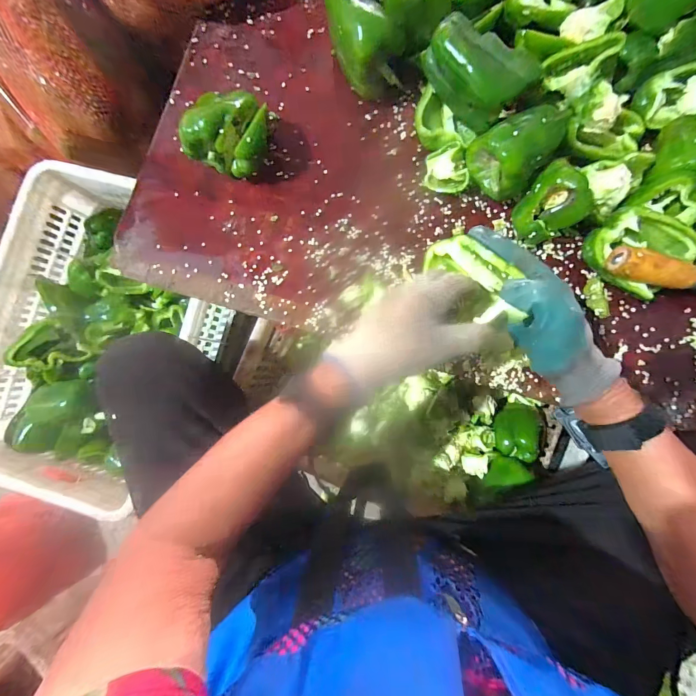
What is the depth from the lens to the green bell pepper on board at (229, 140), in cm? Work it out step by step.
Opposite edges: (178, 134), (269, 134)
Actual size across the view ≈ 11.3 cm
Apparent size = 269 - 178 = 91 px
Focal length ≈ 330 px
Distance from the camera = focal length * actual size / apparent size = 330 * 11.3 / 91 = 41.0 cm
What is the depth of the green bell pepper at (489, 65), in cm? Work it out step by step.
Opposite edges: (438, 25), (515, 101)
Actual size across the view ≈ 12.3 cm
Apparent size = sqrt((515 - 438)^2 + (101 - 25)^2) = 108 px
Distance from the camera = focal length * actual size / apparent size = 330 * 12.3 / 108 = 37.6 cm
